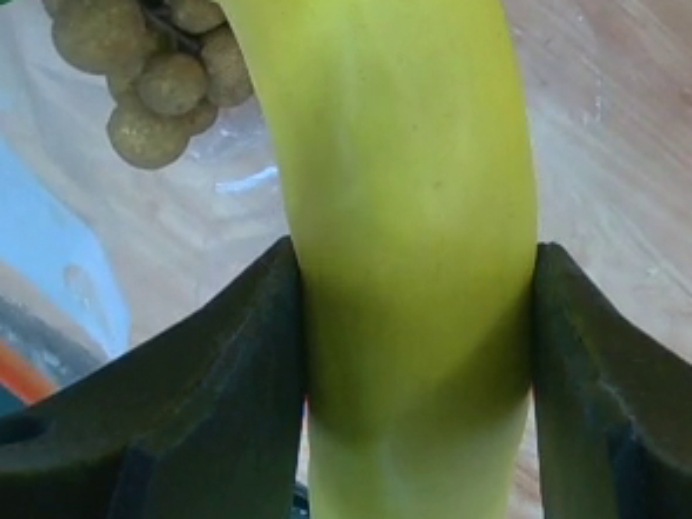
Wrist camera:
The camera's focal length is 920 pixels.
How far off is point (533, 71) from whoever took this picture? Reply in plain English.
39.6 cm or so.
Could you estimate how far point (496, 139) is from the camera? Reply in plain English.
11.9 cm or so.
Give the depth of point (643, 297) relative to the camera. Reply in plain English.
I'd say 43.3 cm.
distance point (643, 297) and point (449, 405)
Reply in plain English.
approx 32.9 cm
